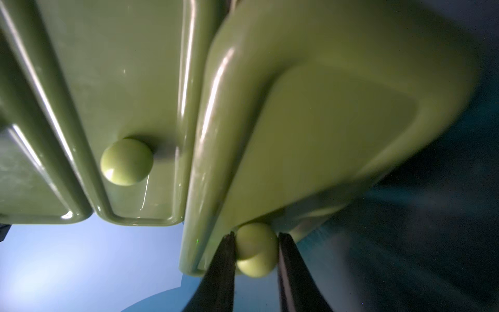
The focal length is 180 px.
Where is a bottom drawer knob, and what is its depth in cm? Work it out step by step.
Position in the image: (256, 251)
Edges: (236, 250), (278, 250)
Apparent size = 278 - 236 = 42 px
Physical size ≈ 2.0 cm
Distance from the camera = focal length × physical size / apparent size = 180 × 2.0 / 42 = 8.6 cm
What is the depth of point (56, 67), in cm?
6.6
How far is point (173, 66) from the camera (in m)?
0.068
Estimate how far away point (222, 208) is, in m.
0.078
